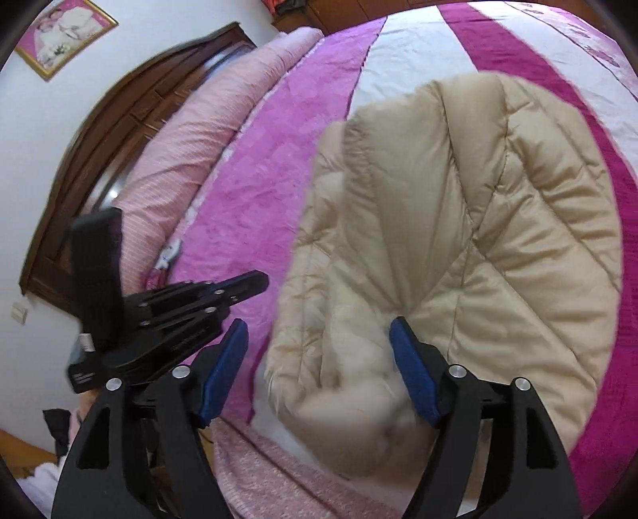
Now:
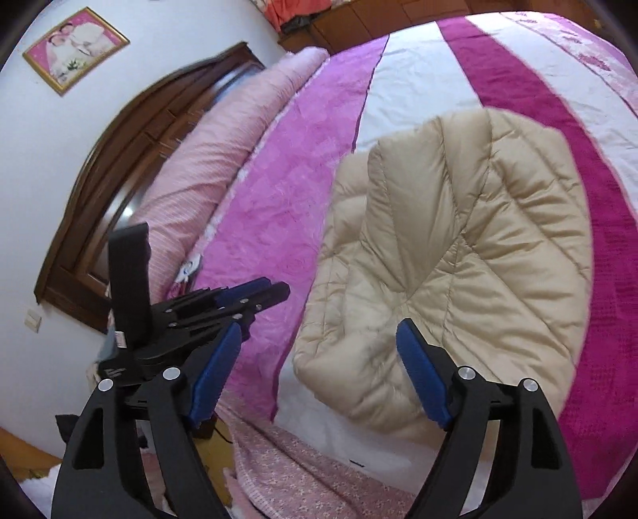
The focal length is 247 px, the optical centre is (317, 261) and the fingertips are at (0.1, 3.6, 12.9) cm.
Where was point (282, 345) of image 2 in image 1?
[258, 342]
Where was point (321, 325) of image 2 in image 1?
[300, 330]
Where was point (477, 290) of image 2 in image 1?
[491, 312]
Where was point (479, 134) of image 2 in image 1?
[491, 103]
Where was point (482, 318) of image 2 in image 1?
[495, 349]
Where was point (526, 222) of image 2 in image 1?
[553, 221]
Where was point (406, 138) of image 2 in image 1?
[396, 107]
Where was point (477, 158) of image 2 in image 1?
[492, 135]
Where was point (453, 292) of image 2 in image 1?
[460, 314]
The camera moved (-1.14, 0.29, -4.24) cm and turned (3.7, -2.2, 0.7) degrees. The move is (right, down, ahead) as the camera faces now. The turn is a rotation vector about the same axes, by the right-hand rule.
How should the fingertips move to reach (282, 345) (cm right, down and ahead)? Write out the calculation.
Same point in image 1: (258, 342)
Lens distortion: small
With the camera's turn undone = (258, 342) rotated by (-3.7, 2.2, -0.7) degrees = (268, 360)
Parallax in y = 360 − 345 = 15 px
Pixels from centre = 360 − 261 = 99 px
Depth = (focal length × move down − pixels from centre × move ahead) / parallax = (247 × 0.29 − 99 × (-4.24)) / 15 = (71.63 − (-419.76)) / 15 = 491.39 / 15 = 32.8 cm
Right of the camera ≈ -5.0 cm
Down from the camera ≈ 11.8 cm
From the fingertips = (right, down, depth) − fingertips = (-5.0, 11.8, 32.8) − (0.1, 3.6, 12.9) = (-5.1, 8.2, 19.9) cm
Between the fingers? no
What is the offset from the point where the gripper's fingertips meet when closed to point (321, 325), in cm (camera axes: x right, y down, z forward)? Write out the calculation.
Same point in image 1: (300, 330)
Lens distortion: small
With the camera's turn undone = (300, 330) rotated by (-3.7, 2.2, -0.7) degrees = (310, 348)
Parallax in y = 348 − 325 = 23 px
Pixels from centre = 348 − 261 = 87 px
Depth = (focal length × move down − pixels from centre × move ahead) / parallax = (247 × 0.29 − 87 × (-4.24)) / 23 = (71.63 − (-368.88)) / 23 = 440.51 / 23 = 19.2 cm
Right of the camera = (x − centre x) × depth / focal length = (321 − 317) × 19.2 / 247 = 0.3 cm
Down from the camera = (y − centre y) × depth / focal length = (325 − 261) × 19.2 / 247 = 5.0 cm
From the fingertips = (right, down, depth) − fingertips = (0.3, 5.0, 19.2) − (0.1, 3.6, 12.9) = (0.2, 1.4, 6.3) cm
Between the fingers? no
